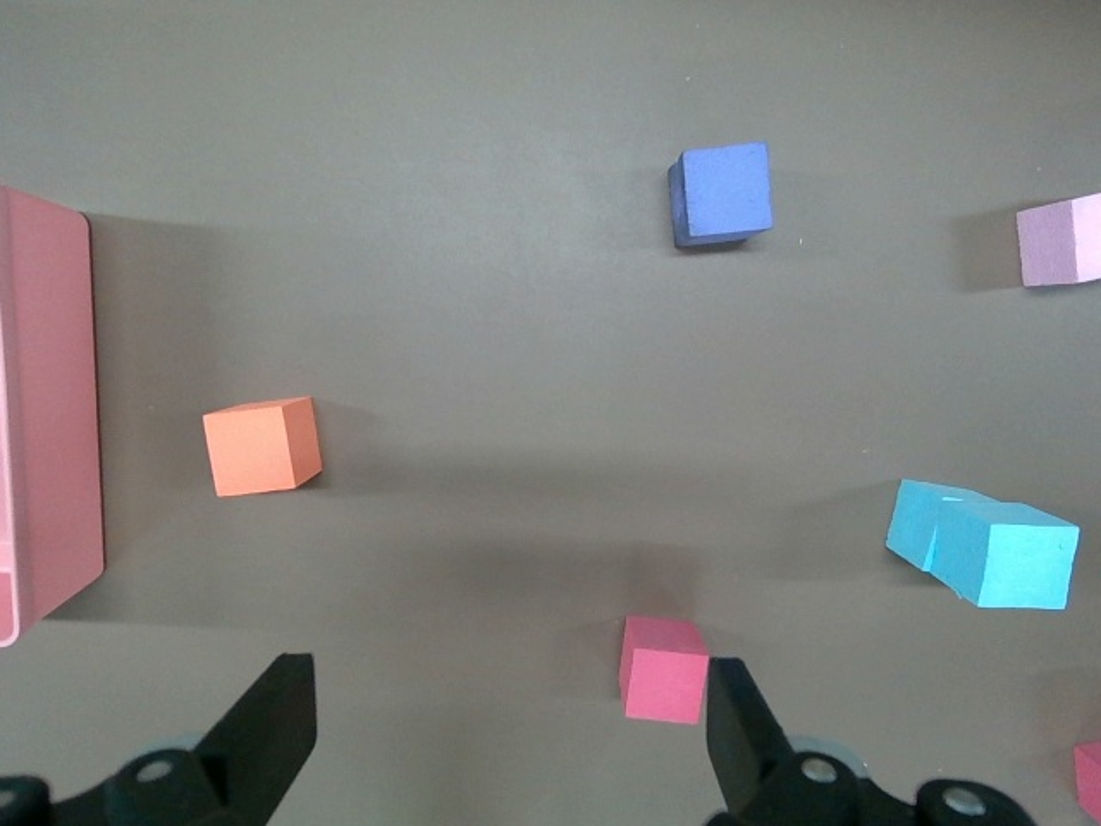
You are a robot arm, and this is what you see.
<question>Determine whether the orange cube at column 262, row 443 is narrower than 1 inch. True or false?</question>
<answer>false</answer>
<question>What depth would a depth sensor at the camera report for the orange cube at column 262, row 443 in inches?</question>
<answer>roughly 19.1 inches</answer>
